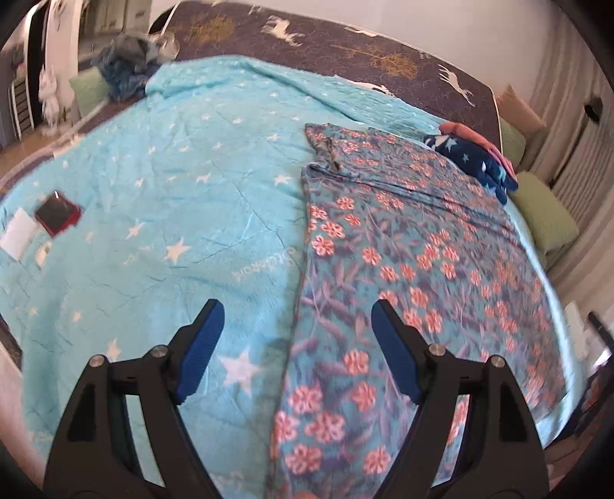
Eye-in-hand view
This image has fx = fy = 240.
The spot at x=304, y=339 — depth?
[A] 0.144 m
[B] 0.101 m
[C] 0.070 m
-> A
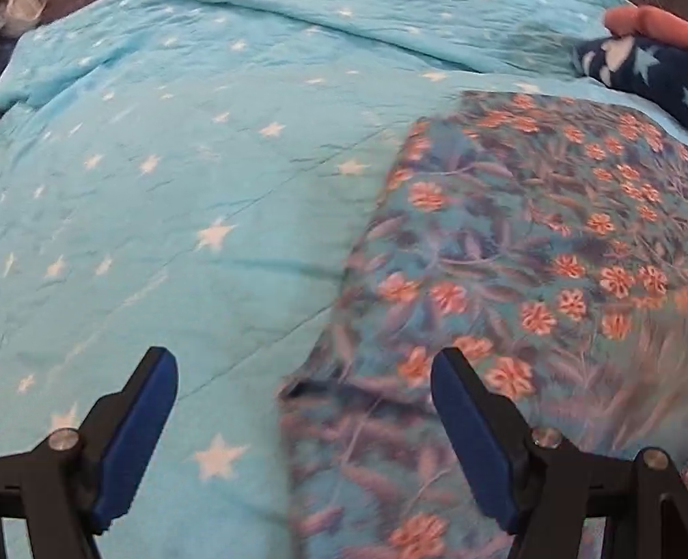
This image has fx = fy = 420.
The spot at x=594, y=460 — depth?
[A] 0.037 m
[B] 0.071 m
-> B
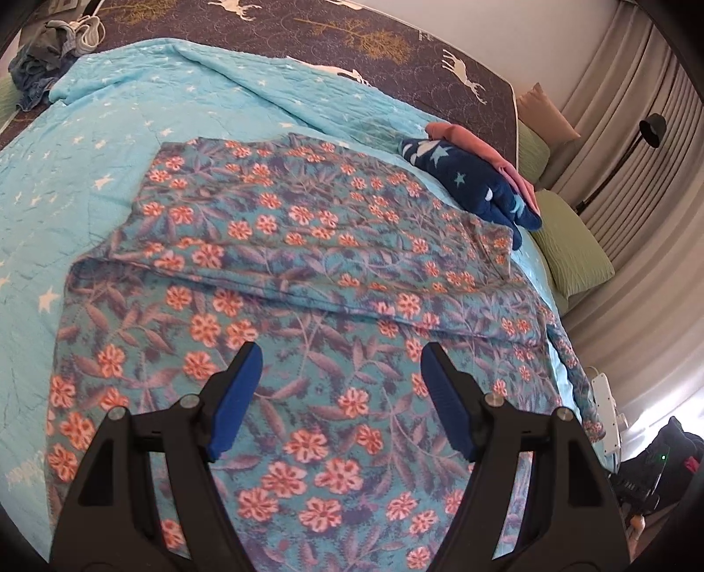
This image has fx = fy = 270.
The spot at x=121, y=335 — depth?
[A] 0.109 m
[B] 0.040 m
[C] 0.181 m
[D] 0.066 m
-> A
